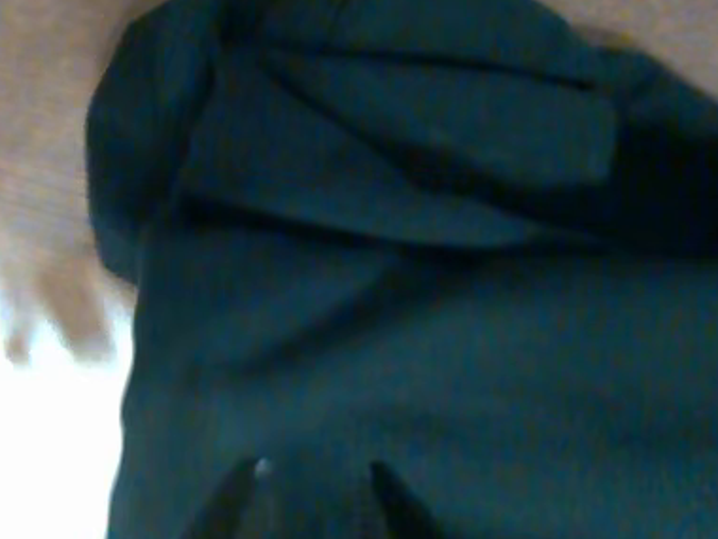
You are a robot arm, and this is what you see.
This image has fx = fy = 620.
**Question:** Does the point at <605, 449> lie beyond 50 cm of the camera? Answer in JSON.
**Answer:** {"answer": false}

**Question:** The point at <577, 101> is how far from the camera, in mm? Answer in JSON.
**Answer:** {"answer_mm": 195}

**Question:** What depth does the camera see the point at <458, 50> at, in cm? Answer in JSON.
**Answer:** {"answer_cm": 19.8}

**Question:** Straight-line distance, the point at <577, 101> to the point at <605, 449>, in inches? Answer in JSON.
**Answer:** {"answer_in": 4.3}

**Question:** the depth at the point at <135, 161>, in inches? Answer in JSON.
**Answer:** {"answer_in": 8.7}

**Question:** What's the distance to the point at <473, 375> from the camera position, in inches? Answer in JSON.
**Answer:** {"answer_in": 8.0}

